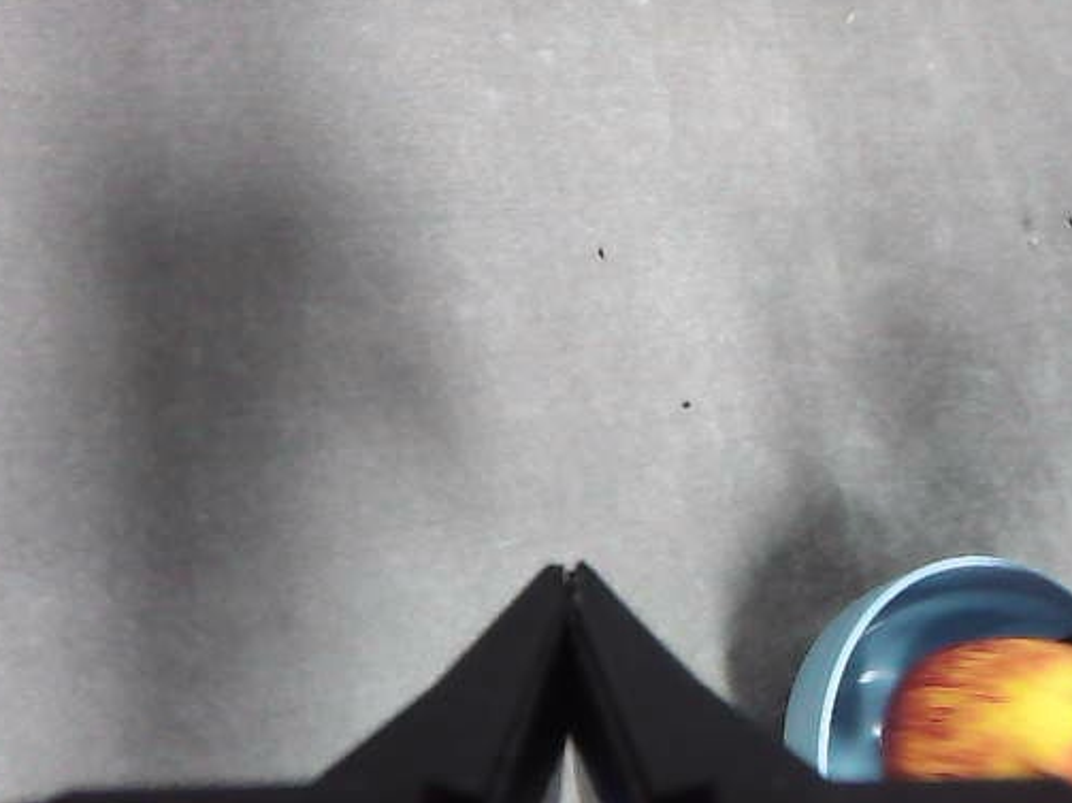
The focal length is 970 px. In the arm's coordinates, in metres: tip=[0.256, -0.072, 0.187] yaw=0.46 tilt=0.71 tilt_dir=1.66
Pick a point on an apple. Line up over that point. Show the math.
Apple: at (987, 708)
Going straight down, the gripper lands at: (394, 668)
Offset right in the image ≈ 0.132 m
Offset up in the image ≈ -0.012 m
Image right, in the arm's axes = (cos(yaw), sin(yaw)) = (cos(0.46), sin(0.46)) = (0.896, 0.444)
Image up, in the arm's axes = (-sin(yaw), cos(yaw)) = (-0.444, 0.896)
Move = offset right × image right + offset up × image up = 0.132 × (0.896, 0.444) + (-0.012) × (-0.444, 0.896) = (0.124, 0.048) m
Target = tip + move = (0.256, -0.072) + (0.124, 0.048) = (0.380, -0.024) m
Length of the move = √(0.124² + 0.048²) = 0.133 m
Lined up already (within 0.02 m)? 0.133 ≥ 0.02, so no
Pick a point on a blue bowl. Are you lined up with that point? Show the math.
Blue bowl: at (960, 599)
Going straight down, the gripper lands at: (394, 668)
Offset right in the image ≈ 0.173 m
Offset up in the image ≈ 0.021 m
Image right, in the arm's axes = (cos(yaw), sin(yaw)) = (cos(0.46), sin(0.46)) = (0.896, 0.444)
Image up, in the arm's axes = (-sin(yaw), cos(yaw)) = (-0.444, 0.896)
Move = offset right × image right + offset up × image up = 0.173 × (0.896, 0.444) + 0.021 × (-0.444, 0.896) = (0.146, 0.096) m
Target = tip + move = (0.256, -0.072) + (0.146, 0.096) = (0.402, 0.024) m
Length of the move = √(0.146² + 0.096²) = 0.175 m
Lined up (within 0.02 m)? 0.175 ≥ 0.02, so no
